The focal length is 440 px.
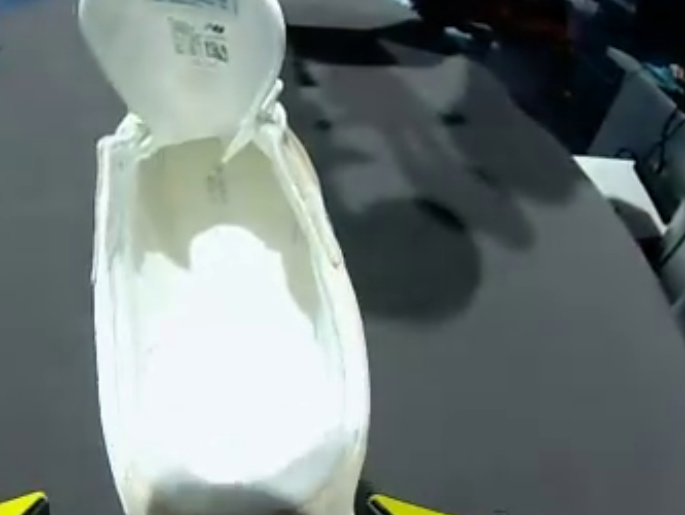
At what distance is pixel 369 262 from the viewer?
0.253 m

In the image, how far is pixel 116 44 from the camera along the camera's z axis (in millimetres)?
125

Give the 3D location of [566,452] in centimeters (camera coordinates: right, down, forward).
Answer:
(13.1, 9.5, 20.1)

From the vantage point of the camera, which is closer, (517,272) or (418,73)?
(517,272)

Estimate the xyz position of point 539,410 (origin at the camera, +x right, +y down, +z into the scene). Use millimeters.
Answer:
(113, 76, 213)

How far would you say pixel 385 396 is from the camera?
204 millimetres

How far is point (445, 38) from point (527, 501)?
1.728 feet

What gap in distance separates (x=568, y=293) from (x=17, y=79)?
57.1cm

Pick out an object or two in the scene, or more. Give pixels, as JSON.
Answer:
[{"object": "white shoe", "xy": [227, 351]}]

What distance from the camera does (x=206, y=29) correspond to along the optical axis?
0.133 metres

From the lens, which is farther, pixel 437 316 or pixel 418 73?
pixel 418 73

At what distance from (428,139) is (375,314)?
0.179 meters

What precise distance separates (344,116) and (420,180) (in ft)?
0.288

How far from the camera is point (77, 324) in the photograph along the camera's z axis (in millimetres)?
199

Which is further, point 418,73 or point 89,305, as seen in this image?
point 418,73

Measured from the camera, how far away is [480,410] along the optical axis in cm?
20.7

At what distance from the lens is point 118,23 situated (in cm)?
12.0

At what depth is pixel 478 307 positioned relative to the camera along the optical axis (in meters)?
0.246
